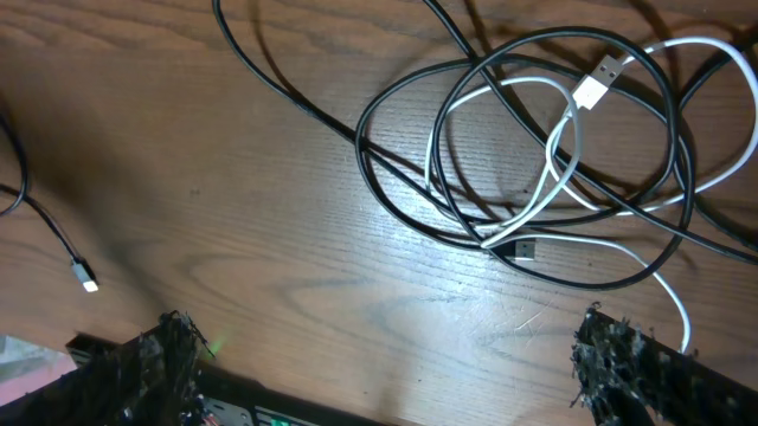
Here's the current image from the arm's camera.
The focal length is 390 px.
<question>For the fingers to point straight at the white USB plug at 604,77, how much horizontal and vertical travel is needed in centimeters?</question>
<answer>Shift it 11.8 cm to the right and 5.2 cm up.</answer>
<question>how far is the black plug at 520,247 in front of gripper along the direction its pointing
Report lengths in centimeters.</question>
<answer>15.9 cm ahead.</answer>
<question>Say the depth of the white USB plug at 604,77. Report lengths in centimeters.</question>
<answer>Approximately 19.7 cm.</answer>
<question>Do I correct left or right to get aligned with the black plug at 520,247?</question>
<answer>Right, no doubt.</answer>
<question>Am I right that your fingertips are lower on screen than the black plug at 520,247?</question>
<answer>Yes.</answer>
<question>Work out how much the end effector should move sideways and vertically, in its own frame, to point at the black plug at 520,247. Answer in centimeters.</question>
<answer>The sideways and vertical offset from the gripper's axis to the black plug at 520,247 is 9.9 cm to the right and 6.2 cm down.</answer>
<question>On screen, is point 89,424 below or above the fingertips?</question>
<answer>In the picture, point 89,424 is below the fingertips.</answer>
